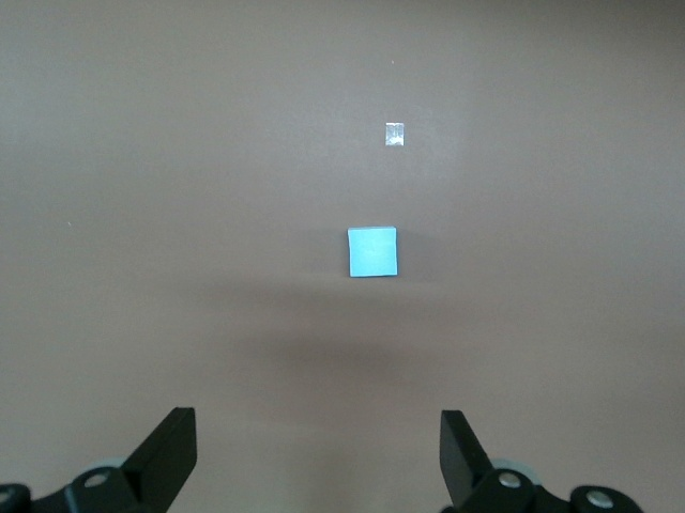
Going 0.16 m along the direction the fingers point: short of the light blue block still?
yes
Which direction, left or right, aligns the end effector with the light blue block?
right
In the eye-in-hand camera, how far vertically is the light blue block from the gripper's approach line?
up: 0.053 m
